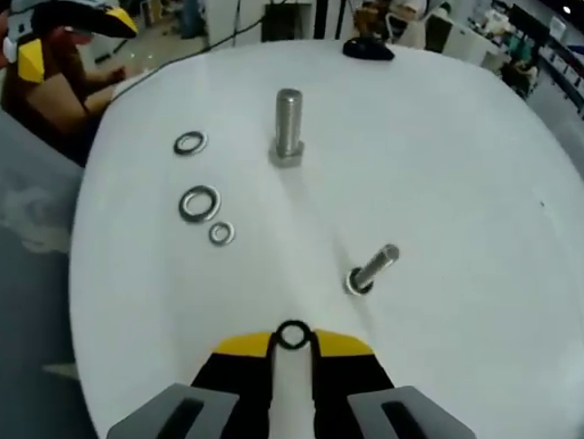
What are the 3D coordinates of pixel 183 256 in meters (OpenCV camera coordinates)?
(-0.080, 0.027, 0.164)

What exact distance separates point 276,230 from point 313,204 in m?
0.037

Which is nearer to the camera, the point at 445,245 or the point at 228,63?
the point at 445,245

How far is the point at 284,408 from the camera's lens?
0.378ft

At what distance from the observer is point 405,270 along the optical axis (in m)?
0.165

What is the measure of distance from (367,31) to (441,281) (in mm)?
2232

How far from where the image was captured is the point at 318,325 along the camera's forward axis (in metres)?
0.144

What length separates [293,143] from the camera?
19.5 cm

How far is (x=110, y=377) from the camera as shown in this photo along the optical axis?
0.362 ft

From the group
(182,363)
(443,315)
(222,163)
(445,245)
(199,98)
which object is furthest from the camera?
(199,98)

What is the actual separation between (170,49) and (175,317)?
3513 millimetres

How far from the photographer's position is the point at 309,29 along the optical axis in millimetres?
1602

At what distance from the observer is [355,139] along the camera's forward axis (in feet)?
0.764

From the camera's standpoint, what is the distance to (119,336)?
12.8cm

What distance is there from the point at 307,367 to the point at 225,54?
1.523 feet

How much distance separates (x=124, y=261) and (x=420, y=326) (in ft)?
0.763

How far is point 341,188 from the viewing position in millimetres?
200

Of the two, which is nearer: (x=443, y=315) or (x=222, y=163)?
(x=443, y=315)

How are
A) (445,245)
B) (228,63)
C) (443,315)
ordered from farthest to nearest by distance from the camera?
(228,63) > (445,245) > (443,315)

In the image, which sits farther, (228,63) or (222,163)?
(228,63)

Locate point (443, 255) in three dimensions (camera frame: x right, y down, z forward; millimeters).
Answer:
(127, 29, 172)

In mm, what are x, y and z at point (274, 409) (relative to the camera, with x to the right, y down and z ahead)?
(-10, 117, 115)

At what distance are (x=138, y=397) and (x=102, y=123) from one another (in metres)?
0.352
